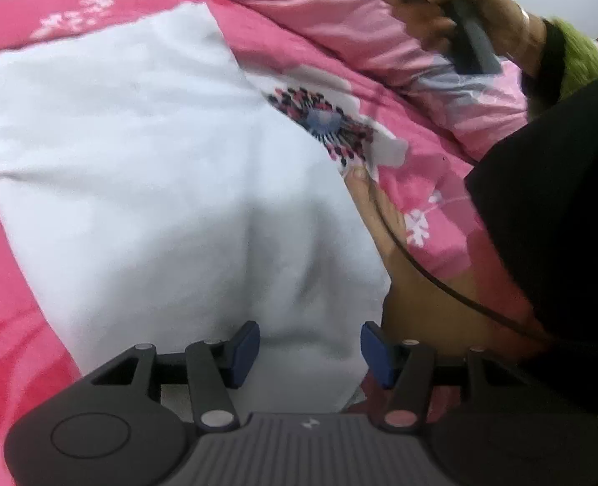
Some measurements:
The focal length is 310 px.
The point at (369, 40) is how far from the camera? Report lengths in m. Roughly 0.332 m
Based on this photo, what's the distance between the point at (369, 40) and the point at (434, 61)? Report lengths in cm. Roughly 8.8 cm
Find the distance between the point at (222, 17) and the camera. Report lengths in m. Roughly 0.294 m
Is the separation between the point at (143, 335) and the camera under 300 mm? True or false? True
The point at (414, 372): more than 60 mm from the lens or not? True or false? True
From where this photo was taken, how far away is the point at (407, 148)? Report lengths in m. Roughly 0.347 m
